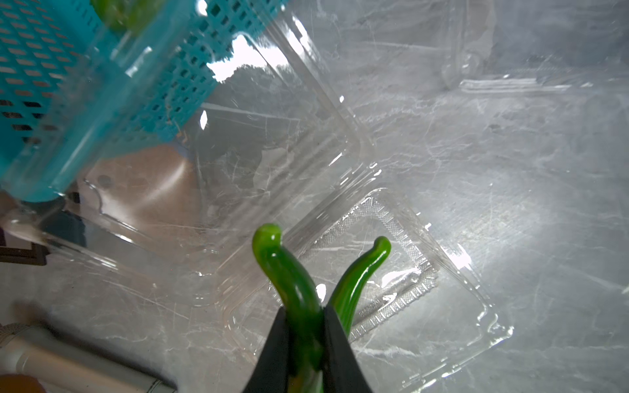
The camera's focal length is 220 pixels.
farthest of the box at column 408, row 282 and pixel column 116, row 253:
Pixel column 116, row 253
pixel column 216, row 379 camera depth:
0.251 meters
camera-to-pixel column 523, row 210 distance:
0.177 meters
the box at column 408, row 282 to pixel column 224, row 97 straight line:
0.236 meters
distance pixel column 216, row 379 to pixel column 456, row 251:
0.285 meters
